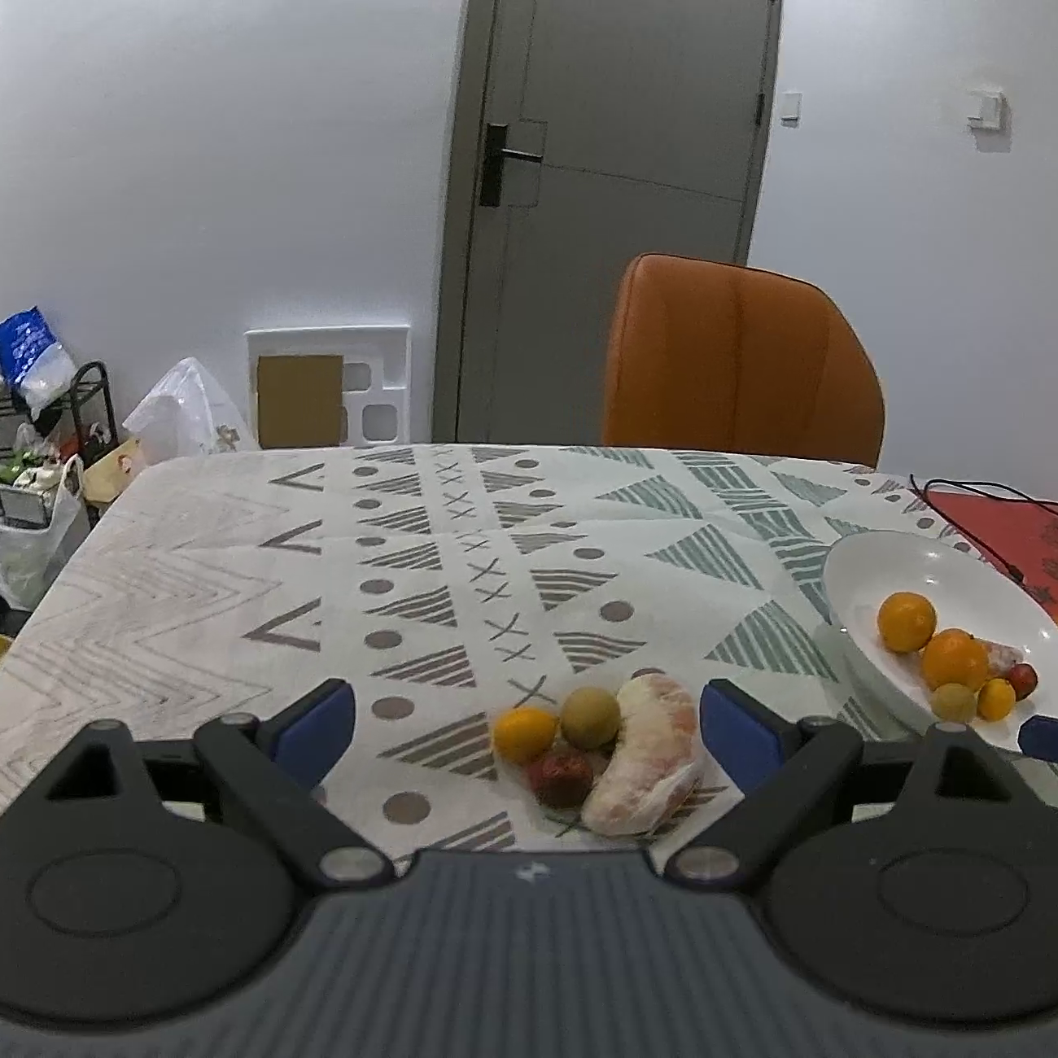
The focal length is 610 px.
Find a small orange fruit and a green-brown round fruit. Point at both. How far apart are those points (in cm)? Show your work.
Small orange fruit: pixel (526, 732), depth ≈ 23.6 cm
Green-brown round fruit: pixel (592, 717), depth ≈ 24.7 cm
Gap across the image ≈ 2.8 cm
Depth gap = 24.7 − 23.6 = 1.1 cm
Straight-line distance = √(gap across the image² + depth gap²) = √(2.8² + 1.1²) = 3.0 cm
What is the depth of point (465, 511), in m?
0.41
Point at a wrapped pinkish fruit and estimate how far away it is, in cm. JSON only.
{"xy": [647, 765], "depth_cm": 23.3}
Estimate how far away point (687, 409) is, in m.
0.75
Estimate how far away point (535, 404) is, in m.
1.74
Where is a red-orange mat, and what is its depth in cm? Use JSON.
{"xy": [1024, 536], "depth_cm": 51.0}
